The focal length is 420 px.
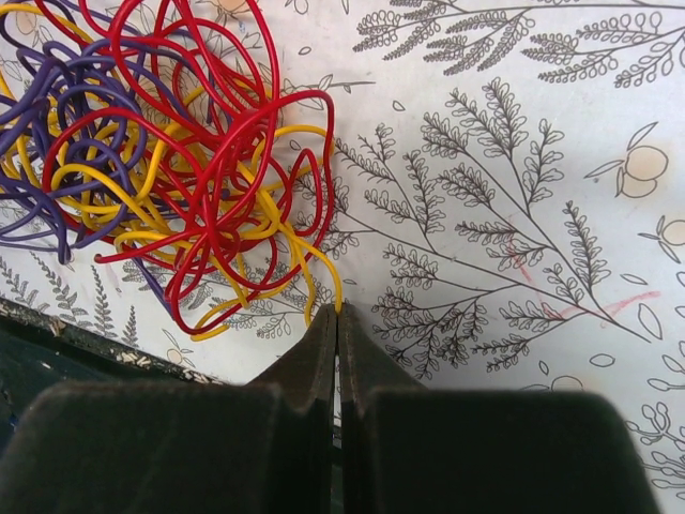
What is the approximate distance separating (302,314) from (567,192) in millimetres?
98

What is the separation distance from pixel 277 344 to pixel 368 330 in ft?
0.13

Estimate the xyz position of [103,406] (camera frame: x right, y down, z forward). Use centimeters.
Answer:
(-1.9, 1.1, 3.3)

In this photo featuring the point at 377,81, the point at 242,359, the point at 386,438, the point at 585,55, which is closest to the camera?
the point at 386,438

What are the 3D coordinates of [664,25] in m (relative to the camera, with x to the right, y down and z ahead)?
(0.078, -0.057, 0.101)

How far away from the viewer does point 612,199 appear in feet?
0.37

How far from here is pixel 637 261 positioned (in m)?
0.12

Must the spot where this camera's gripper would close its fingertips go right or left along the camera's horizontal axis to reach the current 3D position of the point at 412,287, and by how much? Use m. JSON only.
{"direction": "right", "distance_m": 0.025}

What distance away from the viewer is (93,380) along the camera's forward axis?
0.23 metres

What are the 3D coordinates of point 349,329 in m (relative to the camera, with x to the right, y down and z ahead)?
(0.002, 0.019, 0.116)

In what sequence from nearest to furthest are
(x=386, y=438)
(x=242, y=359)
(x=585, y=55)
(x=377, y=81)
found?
(x=386, y=438) → (x=585, y=55) → (x=377, y=81) → (x=242, y=359)

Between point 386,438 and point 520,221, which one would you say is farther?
point 520,221

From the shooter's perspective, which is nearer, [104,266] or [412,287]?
[412,287]

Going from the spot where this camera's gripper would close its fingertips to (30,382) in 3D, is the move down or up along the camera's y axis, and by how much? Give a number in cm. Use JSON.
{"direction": "down", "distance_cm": 5.4}

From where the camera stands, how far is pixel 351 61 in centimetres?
13.0

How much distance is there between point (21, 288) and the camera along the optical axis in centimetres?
22.2

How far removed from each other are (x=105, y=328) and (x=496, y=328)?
18.1cm

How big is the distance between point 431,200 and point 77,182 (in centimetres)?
11.5

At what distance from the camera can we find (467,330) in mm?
138

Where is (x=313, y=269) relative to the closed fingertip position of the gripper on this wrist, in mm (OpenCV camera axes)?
(-9, -16, 4)

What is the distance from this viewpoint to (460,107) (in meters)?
0.12

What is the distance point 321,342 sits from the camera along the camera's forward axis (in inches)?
4.15

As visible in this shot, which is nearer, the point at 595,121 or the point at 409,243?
the point at 595,121

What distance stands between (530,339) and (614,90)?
0.07 meters

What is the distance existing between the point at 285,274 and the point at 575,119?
4.14 inches

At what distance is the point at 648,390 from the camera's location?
0.12 m

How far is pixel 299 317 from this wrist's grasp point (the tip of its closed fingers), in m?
0.02
